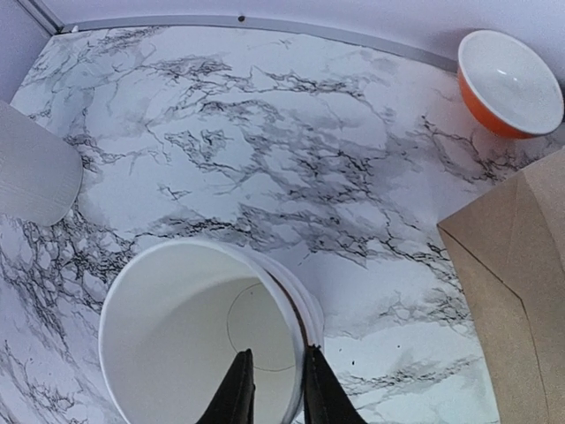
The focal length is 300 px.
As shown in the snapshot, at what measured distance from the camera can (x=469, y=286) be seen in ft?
0.666

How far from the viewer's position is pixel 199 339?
0.495 ft

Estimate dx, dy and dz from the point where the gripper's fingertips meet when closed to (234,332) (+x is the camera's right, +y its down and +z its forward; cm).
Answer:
(-2.6, 2.3, 8.2)

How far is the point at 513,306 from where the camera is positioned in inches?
5.87

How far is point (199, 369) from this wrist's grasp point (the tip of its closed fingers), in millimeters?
70

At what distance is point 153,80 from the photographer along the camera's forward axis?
32.1 cm

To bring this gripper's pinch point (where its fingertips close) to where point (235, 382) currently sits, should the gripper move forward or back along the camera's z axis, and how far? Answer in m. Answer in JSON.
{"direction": "back", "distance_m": 0.020}

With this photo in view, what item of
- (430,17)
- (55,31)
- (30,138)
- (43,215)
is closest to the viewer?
(30,138)

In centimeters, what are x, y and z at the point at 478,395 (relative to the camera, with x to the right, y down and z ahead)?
(17.5, 15.9, 18.7)

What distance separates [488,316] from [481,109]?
0.545ft

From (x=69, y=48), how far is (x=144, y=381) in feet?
1.742

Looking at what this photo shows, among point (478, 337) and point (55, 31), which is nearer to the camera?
point (478, 337)

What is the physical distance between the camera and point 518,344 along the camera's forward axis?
0.147 metres

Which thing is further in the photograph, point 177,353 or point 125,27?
point 125,27

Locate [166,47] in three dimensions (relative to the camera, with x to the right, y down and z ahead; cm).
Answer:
(-13.9, -20.6, 33.4)

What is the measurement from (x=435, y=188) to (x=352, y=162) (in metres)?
0.078

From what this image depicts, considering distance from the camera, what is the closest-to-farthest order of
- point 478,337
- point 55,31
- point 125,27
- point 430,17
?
point 478,337, point 430,17, point 125,27, point 55,31

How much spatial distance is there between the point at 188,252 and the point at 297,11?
0.328 metres

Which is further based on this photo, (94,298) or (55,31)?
(55,31)

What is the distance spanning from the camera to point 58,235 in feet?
0.947

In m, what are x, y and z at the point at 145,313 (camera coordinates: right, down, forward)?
(-0.058, 0.046, 0.122)

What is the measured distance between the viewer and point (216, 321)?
0.547 ft

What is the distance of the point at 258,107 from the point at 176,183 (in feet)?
0.354

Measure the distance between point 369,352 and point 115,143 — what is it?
12.91 inches

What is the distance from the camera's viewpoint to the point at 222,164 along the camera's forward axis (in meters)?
0.276

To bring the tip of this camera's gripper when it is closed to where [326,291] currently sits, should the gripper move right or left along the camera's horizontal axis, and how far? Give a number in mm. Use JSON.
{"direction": "right", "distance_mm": 39}

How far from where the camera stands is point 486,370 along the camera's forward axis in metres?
0.192
